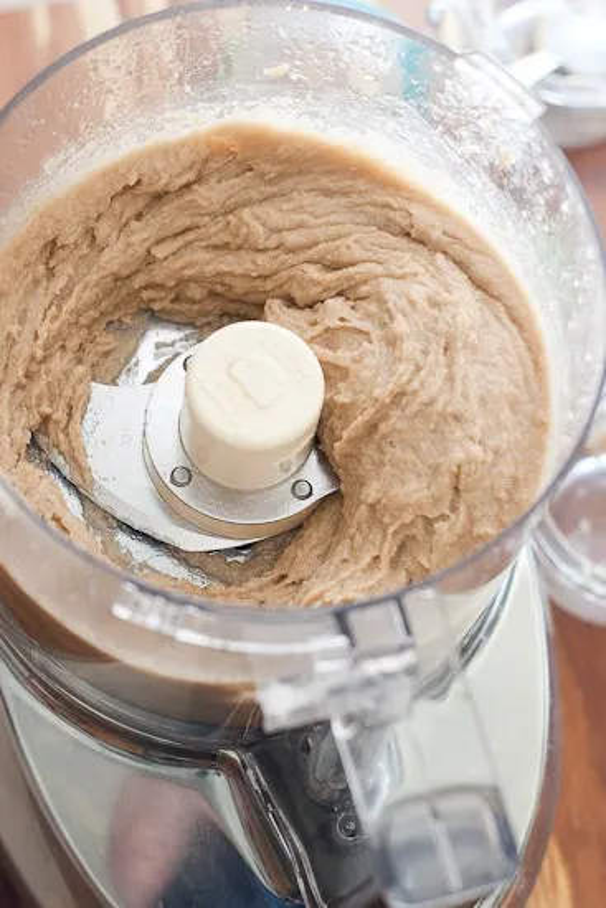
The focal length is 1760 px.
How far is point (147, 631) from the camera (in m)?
0.495
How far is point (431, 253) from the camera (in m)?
0.575
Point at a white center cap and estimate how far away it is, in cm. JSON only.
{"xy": [251, 405], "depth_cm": 53.0}
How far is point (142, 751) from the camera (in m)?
0.570
